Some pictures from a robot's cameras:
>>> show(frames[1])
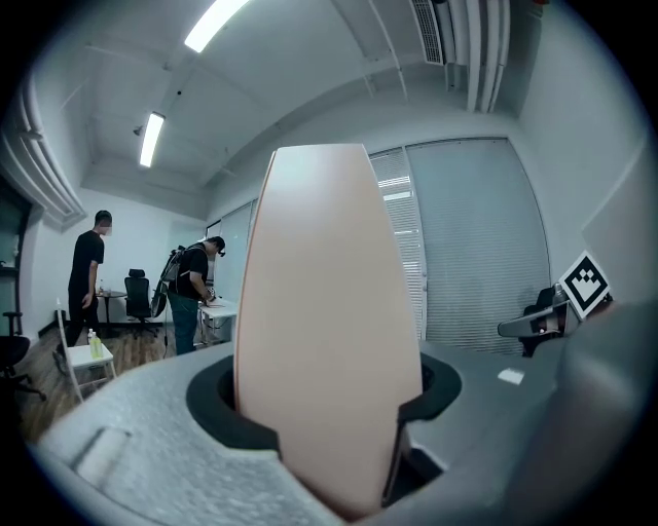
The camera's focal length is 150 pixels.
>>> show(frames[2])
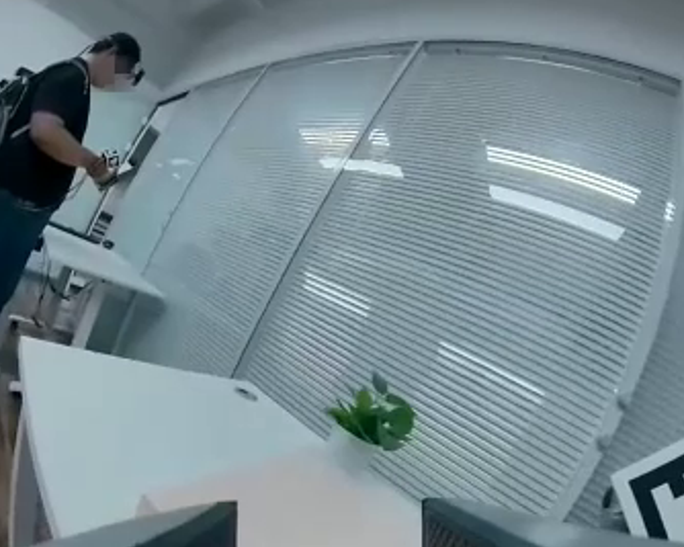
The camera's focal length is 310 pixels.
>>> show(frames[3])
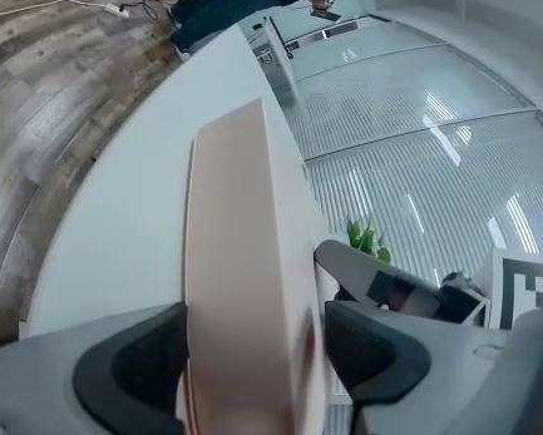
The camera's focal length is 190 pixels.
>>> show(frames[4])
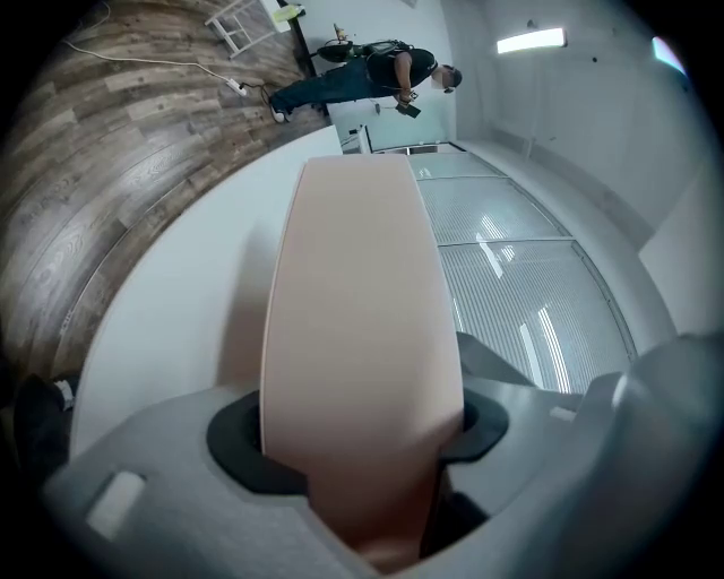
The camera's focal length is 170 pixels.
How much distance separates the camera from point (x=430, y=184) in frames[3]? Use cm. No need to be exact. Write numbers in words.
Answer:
Sixty-eight centimetres.
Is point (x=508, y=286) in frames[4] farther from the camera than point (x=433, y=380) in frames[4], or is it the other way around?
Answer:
Point (x=508, y=286) in frames[4].
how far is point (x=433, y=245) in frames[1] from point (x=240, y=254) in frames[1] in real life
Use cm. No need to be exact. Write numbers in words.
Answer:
Two hundred fifty centimetres.
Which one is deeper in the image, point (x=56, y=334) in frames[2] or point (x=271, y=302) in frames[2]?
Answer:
Point (x=56, y=334) in frames[2].
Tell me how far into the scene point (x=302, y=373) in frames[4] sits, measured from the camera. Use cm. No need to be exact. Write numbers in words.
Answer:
Six centimetres.
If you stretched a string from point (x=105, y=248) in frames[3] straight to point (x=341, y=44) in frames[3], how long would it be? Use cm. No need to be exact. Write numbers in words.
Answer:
Two hundred seventy-eight centimetres.
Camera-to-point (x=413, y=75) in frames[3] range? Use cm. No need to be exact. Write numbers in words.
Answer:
One hundred two centimetres.
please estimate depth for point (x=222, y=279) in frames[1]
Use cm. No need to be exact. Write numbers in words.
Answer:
Two hundred forty-seven centimetres.
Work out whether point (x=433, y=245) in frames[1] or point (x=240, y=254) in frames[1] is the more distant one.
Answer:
Point (x=240, y=254) in frames[1].
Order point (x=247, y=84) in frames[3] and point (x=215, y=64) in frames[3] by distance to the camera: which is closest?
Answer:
Point (x=215, y=64) in frames[3].
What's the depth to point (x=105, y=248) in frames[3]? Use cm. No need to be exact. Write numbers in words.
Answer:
Seven centimetres.
